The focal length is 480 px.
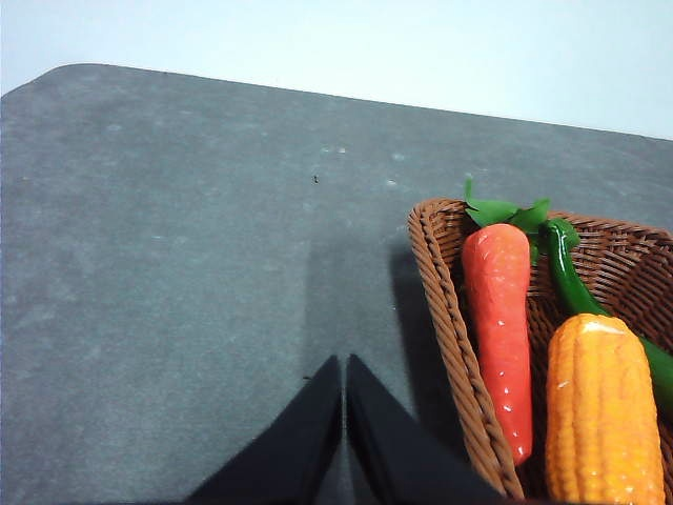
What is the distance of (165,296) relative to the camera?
0.310 m

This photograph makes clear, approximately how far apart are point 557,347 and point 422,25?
0.555 metres

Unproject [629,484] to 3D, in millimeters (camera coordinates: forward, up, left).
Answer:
(176, -86, -103)

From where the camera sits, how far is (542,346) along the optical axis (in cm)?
30.7

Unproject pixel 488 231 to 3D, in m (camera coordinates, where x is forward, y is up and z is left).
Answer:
(0.297, 0.012, -0.086)

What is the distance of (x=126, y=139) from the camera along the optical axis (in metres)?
0.490

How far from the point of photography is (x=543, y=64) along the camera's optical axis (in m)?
0.712

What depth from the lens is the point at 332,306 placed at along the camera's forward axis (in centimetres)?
32.7

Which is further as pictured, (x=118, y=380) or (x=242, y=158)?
(x=242, y=158)

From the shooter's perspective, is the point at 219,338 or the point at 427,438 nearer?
the point at 427,438

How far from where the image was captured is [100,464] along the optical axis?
215mm

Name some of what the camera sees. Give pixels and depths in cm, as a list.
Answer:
- basket (447, 317): 23.1 cm
- green vegetable (573, 285): 30.9 cm

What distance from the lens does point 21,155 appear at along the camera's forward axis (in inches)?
16.98

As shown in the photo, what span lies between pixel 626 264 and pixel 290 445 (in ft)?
1.121

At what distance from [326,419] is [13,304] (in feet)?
0.900

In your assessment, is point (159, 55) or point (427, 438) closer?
point (427, 438)

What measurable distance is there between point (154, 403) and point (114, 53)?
60.5 cm

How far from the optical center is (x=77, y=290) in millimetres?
301
